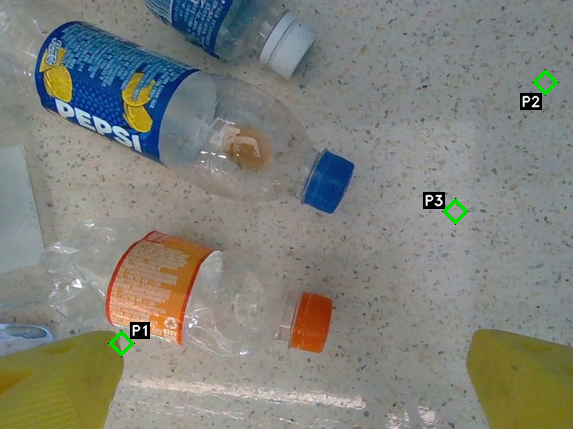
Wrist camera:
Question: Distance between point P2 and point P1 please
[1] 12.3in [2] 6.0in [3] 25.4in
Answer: 1

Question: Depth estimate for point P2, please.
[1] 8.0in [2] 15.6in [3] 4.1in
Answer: 1

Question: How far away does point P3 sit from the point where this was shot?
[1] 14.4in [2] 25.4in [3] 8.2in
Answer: 3

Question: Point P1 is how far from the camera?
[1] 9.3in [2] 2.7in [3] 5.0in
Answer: 1

